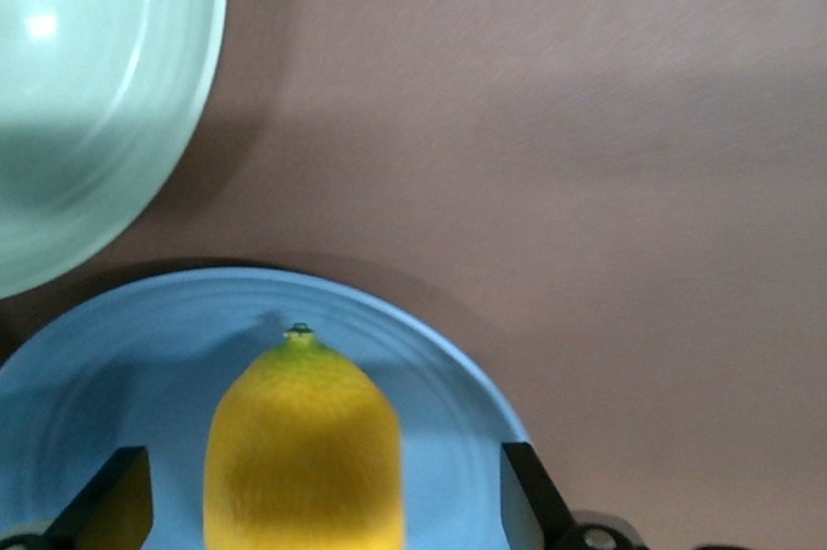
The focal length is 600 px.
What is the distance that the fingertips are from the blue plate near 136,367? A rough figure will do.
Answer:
77mm
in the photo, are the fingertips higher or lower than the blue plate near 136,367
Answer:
lower
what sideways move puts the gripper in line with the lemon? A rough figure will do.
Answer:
5mm left
